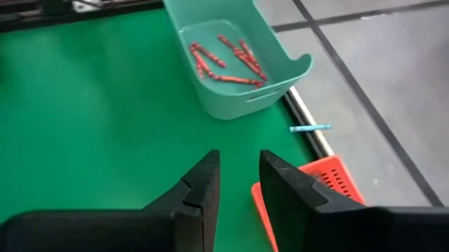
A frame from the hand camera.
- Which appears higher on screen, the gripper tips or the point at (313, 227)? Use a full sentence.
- The gripper tips are higher in the camera image.
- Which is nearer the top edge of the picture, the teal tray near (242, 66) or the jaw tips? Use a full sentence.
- The teal tray near (242, 66) is closer to the top edge than the jaw tips.
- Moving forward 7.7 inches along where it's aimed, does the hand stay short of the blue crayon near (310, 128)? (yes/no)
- Yes
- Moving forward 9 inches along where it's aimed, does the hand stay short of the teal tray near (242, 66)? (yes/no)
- Yes
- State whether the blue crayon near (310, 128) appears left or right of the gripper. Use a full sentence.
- In this image, the blue crayon near (310, 128) sits on the gripper's right.
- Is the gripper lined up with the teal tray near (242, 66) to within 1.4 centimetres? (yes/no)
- No
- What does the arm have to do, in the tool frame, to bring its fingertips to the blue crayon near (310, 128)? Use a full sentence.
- In the gripper's frame, the offset from the fingertips to the blue crayon near (310, 128) is 5.8 inches right, 3.7 inches down and 11.2 inches forward.
